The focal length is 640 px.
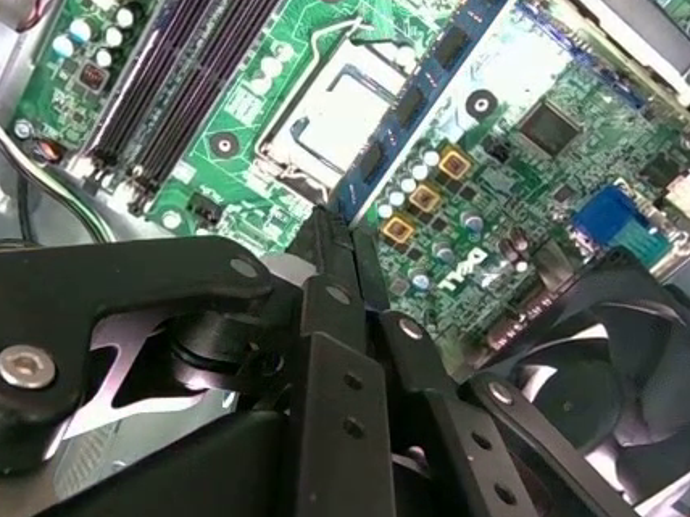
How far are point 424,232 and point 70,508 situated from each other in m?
0.244

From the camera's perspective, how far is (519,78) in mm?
261

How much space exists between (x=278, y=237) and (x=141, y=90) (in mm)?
86

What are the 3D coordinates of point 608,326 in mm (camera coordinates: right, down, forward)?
(91, 24, 230)

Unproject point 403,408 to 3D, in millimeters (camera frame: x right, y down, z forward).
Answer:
(10, 25, 107)

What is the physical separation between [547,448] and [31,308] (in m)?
0.085

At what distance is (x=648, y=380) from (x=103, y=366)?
17.3 centimetres

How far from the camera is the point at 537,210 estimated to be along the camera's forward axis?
0.289m

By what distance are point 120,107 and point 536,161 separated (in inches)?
6.75

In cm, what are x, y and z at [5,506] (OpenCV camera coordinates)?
(-3.7, 2.7, 6.4)

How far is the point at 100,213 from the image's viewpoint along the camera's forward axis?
11.27 inches

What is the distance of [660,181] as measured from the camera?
0.910 ft

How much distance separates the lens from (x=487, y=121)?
10.60 inches

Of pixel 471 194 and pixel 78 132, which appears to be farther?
pixel 471 194

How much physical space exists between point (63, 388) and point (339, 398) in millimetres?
36

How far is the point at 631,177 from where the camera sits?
28.3 centimetres

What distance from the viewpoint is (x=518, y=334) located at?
260 mm

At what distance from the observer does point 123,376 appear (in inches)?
3.86

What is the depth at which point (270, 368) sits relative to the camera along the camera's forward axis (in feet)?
0.371

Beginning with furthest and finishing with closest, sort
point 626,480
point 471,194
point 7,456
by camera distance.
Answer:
1. point 471,194
2. point 626,480
3. point 7,456

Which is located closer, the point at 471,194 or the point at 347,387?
the point at 347,387

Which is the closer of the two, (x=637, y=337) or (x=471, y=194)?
(x=637, y=337)

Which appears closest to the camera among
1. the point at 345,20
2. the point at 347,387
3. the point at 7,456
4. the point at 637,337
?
the point at 7,456
